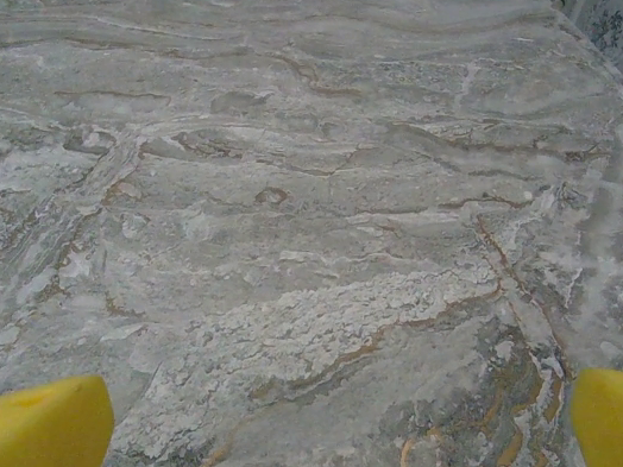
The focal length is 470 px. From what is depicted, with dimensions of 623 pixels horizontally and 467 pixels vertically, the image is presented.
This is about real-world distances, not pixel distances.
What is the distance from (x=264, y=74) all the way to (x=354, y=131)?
0.08m

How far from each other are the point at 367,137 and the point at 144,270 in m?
0.13

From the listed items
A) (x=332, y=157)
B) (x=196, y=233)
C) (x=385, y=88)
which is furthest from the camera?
(x=385, y=88)

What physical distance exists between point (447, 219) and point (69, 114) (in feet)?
0.69

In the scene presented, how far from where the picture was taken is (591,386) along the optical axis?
8.6cm

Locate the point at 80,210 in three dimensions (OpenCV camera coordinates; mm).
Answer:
(-105, -10, 216)

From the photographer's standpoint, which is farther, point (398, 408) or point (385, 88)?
point (385, 88)

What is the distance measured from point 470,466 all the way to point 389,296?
66 millimetres

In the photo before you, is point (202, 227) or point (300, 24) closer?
point (202, 227)

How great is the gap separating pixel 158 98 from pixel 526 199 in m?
0.21

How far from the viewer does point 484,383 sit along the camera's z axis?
6.42 inches

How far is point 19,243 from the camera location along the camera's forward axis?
205 millimetres

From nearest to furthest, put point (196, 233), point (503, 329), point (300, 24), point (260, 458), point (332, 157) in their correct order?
point (260, 458) → point (503, 329) → point (196, 233) → point (332, 157) → point (300, 24)

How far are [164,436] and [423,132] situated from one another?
0.620 feet

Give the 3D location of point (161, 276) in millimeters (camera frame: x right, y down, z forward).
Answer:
(-61, 17, 193)

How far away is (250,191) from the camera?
223 mm

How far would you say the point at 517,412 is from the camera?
15.6cm

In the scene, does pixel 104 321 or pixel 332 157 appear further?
pixel 332 157

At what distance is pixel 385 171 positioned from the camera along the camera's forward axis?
9.10 inches

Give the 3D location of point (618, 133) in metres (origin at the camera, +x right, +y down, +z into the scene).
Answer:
(0.173, -0.056, 0.249)

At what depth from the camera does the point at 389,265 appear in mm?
195

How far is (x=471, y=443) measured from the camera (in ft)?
0.49

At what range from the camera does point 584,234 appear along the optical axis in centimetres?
20.4
